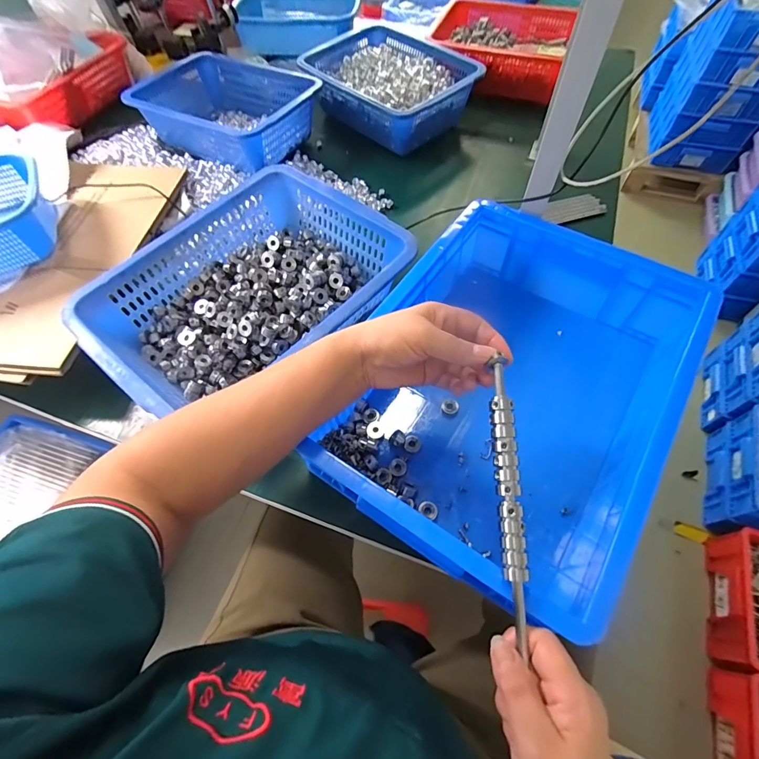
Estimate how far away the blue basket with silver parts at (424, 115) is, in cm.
78.4
